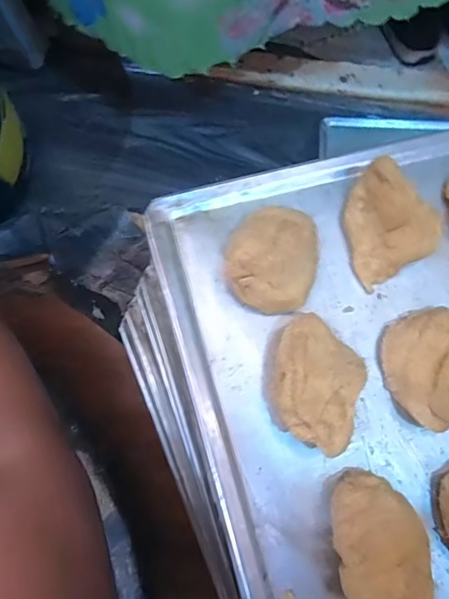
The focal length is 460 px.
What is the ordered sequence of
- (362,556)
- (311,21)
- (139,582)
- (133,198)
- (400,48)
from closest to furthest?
(362,556) < (139,582) < (311,21) < (133,198) < (400,48)

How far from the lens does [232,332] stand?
0.797 feet

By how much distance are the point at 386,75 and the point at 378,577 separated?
79.0 cm

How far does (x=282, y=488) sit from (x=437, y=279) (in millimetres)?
145

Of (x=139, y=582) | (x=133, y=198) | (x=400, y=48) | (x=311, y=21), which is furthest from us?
(x=400, y=48)

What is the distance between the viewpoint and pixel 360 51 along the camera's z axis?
0.832 metres

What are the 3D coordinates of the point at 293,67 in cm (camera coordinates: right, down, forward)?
(11.8, -39.8, 78.0)

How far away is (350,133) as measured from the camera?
2.414 ft

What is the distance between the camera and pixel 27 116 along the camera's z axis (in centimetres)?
74.5

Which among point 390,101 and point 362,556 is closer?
point 362,556

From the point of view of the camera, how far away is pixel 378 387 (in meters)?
0.246

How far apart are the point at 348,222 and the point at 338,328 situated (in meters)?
0.060

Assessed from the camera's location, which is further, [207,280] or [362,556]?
[207,280]

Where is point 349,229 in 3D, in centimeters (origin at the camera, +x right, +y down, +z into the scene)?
(7.0, -3.9, 25.6)

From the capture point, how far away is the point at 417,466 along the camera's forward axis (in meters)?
0.237

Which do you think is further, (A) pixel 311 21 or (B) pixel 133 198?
(B) pixel 133 198

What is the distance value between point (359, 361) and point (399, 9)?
537 mm

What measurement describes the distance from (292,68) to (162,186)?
0.304 metres

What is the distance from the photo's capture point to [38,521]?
22.5 cm

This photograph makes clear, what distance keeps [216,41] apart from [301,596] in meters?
0.547

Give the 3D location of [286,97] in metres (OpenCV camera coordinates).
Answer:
(0.106, -0.344, 0.774)

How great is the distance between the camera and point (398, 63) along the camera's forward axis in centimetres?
79.2

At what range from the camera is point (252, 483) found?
0.225 metres
